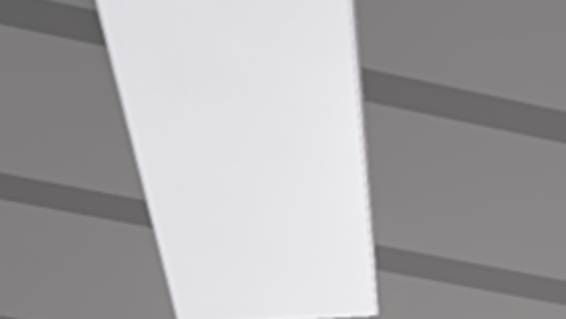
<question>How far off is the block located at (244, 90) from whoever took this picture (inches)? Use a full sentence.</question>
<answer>The estimated depth of the block located at (244, 90) from the camera is 6.8 inches.</answer>
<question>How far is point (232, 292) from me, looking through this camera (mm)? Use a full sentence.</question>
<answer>Seen from the camera, point (232, 292) lies at a depth of 204 millimetres.</answer>
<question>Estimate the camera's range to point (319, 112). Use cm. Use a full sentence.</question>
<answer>From the viewpoint of this photo, point (319, 112) is 17.5 centimetres away.</answer>
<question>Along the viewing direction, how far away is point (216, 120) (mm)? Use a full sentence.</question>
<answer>The distance between the lens and point (216, 120) is 177 millimetres.</answer>
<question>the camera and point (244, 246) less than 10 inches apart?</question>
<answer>Yes</answer>
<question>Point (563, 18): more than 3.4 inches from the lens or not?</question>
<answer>Yes</answer>
